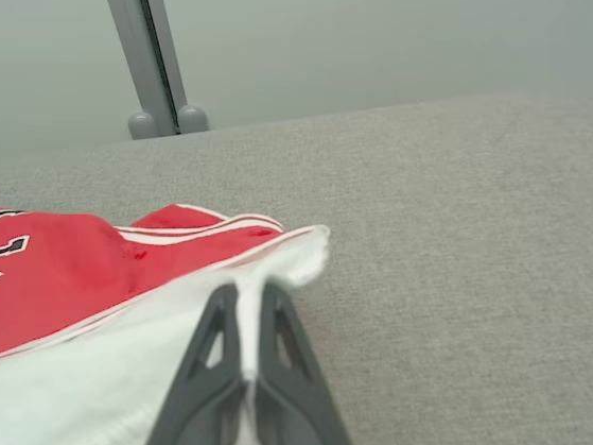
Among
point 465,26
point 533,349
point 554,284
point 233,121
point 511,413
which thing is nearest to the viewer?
point 511,413

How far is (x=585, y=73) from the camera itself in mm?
705

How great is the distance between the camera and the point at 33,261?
0.242 metres

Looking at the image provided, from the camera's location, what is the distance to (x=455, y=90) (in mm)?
711

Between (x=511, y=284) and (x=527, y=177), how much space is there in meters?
0.098

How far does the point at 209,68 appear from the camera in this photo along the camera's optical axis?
0.672m

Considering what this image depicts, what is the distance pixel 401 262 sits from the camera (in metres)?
0.289

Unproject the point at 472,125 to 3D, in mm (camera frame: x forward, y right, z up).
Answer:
(398, 128, 70)

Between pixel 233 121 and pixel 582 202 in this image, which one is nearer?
pixel 582 202

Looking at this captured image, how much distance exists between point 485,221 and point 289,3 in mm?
424

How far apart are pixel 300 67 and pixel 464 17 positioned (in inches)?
7.87

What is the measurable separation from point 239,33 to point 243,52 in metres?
0.023

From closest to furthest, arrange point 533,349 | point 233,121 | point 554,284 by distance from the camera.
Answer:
point 533,349 < point 554,284 < point 233,121

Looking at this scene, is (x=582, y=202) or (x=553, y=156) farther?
(x=553, y=156)

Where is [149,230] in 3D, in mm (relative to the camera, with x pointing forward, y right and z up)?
(275, -80, -4)

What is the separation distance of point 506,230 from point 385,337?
105 millimetres

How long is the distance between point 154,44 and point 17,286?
1.653 feet

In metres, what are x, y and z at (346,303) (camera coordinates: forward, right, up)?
(0.268, 0.026, -0.042)

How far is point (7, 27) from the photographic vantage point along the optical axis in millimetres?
618

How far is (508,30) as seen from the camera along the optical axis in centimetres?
66.4

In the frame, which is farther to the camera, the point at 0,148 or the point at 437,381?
the point at 0,148

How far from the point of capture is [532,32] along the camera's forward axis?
2.190 ft

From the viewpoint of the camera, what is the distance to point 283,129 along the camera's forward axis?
1.402 feet
